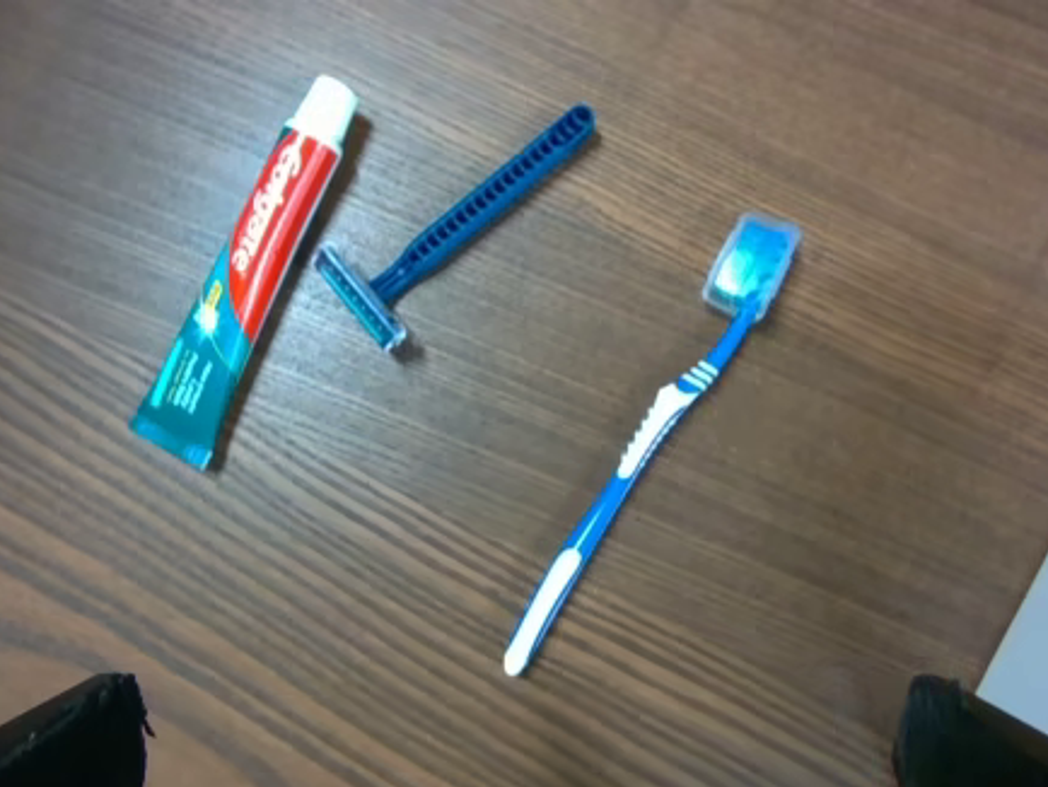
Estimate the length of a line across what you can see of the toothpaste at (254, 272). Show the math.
Actual size ≈ 14.4 cm
Edges: (166, 449), (347, 88)
Size in the image = sqrt((347 - 166)^2 + (449 - 88)^2) = 404 px
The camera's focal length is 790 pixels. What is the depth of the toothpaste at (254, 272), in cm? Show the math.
Depth = focal length * actual size / size in the image = 790 * 14.4 / 404 = 28.2 cm
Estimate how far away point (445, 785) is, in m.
0.279
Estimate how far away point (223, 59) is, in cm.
29.5
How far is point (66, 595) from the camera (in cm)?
28.4
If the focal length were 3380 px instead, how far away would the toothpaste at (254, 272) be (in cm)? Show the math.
Depth = focal length * actual size / size in the image = 3380 * 14.4 / 404 = 120.5 cm
